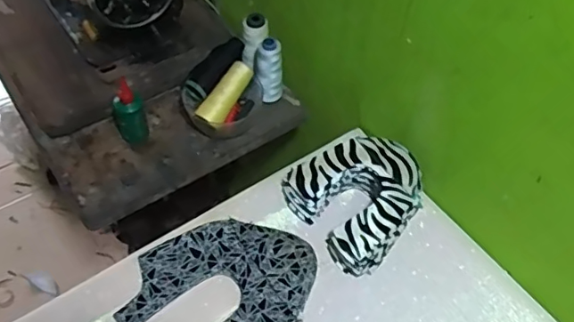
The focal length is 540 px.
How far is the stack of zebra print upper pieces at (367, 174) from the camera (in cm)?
75.5
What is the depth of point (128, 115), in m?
0.802
